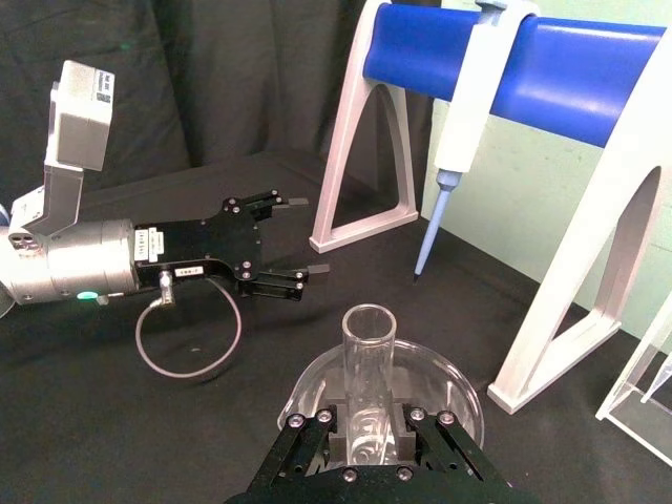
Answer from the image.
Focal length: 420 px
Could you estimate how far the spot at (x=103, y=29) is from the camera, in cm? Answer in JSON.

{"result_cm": 55.8}

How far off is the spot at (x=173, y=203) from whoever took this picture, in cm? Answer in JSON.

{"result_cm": 63.7}

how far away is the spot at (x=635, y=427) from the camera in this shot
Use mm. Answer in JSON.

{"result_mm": 318}

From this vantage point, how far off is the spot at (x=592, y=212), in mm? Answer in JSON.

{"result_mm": 258}

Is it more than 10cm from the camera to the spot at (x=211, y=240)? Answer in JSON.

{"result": true}

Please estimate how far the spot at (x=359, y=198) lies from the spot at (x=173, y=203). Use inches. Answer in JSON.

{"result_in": 11.3}

